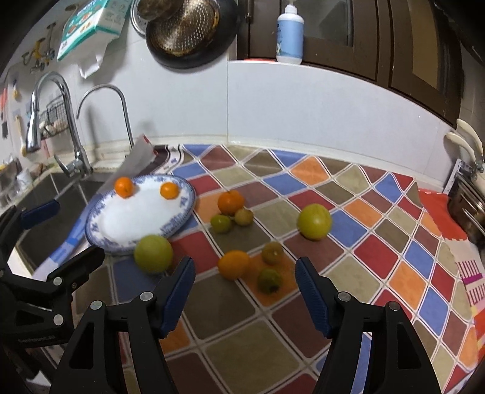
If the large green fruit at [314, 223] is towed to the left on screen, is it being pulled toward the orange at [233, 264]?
Yes
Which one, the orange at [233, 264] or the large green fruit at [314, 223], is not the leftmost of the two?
The large green fruit
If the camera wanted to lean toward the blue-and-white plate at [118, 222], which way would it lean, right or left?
Left
